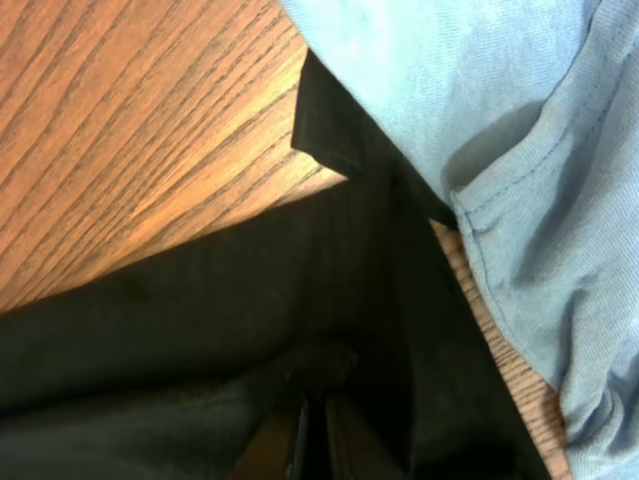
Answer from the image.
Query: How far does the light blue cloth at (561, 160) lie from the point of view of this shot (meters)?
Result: 0.120
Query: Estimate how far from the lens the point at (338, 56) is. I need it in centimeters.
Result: 12.9
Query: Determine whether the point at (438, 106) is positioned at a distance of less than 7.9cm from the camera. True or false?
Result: False.
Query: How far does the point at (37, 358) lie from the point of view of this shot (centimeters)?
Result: 19.1
